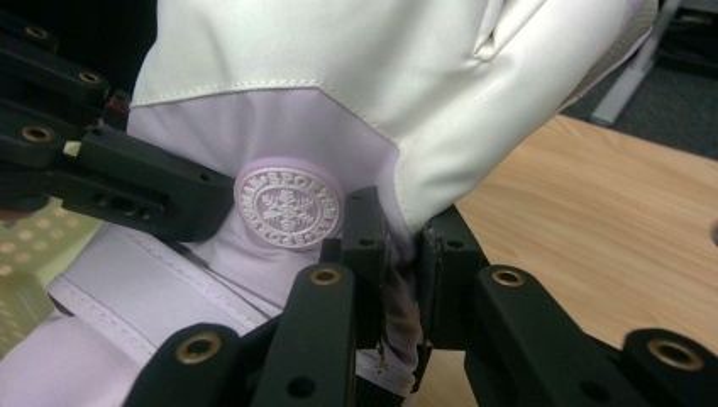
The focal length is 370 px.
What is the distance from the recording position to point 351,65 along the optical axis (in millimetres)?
77

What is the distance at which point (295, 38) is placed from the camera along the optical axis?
7.8 centimetres

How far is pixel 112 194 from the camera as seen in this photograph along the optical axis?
93 millimetres

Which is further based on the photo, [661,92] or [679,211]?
[661,92]

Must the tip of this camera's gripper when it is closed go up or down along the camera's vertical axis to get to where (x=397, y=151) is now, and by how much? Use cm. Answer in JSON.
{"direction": "up", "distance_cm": 1.9}

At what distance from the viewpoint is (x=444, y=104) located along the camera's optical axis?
0.259 feet

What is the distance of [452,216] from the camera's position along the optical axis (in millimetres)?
88

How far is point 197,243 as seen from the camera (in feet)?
0.325

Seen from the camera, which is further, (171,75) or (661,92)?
(661,92)

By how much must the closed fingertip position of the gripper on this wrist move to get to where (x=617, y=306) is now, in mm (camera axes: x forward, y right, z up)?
(148, 176, -67)

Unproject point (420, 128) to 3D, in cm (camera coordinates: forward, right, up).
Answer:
(8.2, 1.4, 1.7)

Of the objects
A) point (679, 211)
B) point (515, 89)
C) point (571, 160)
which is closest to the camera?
point (515, 89)

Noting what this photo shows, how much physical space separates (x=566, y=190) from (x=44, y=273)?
470 millimetres

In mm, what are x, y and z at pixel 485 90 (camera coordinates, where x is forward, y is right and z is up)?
(75, 26, 23)

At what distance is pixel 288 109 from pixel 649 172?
1.241 ft

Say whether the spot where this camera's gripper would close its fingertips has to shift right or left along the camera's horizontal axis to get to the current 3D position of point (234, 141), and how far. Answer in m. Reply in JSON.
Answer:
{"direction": "left", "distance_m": 0.039}

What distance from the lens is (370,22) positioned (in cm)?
7.6

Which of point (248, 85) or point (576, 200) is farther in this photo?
point (576, 200)

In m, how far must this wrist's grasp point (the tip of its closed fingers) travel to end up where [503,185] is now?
0.262

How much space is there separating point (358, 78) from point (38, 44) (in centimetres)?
10.6

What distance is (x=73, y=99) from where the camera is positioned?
0.112 m

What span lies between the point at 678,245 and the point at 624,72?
141.3 cm

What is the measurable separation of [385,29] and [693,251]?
13.06 inches

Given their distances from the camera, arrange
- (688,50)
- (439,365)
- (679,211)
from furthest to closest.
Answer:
(688,50) > (679,211) > (439,365)

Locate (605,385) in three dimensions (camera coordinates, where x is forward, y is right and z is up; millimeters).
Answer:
(45, 31, -23)

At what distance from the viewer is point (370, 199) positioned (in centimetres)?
8.9

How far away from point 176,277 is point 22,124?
5.1 cm
